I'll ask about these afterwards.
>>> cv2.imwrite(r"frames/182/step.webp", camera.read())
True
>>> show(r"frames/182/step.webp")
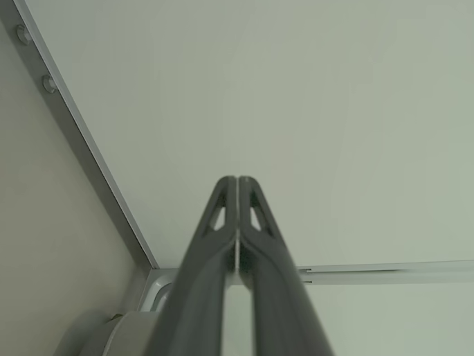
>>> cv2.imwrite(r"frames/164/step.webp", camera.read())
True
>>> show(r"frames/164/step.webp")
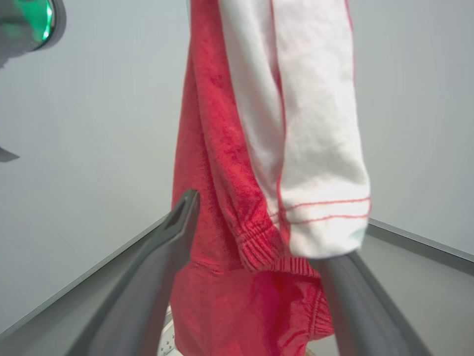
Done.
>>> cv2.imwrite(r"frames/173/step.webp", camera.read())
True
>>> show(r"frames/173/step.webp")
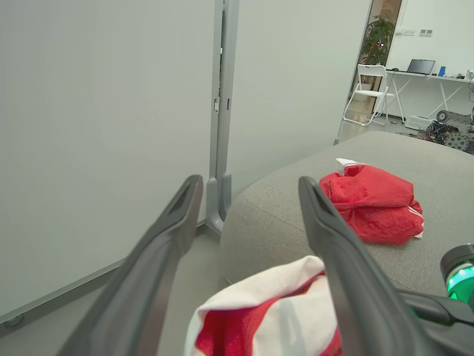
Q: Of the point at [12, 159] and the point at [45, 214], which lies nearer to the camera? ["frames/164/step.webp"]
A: The point at [12, 159] is nearer the lens.
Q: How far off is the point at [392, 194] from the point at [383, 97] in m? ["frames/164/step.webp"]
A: roughly 0.239m
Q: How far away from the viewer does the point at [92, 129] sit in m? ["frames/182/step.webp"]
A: About 0.667m.
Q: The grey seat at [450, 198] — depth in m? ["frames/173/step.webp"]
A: Close to 0.544m.
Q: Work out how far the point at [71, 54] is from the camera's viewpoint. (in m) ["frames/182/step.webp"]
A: 0.577m.
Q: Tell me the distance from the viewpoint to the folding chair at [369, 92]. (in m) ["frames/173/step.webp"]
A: About 3.260m.
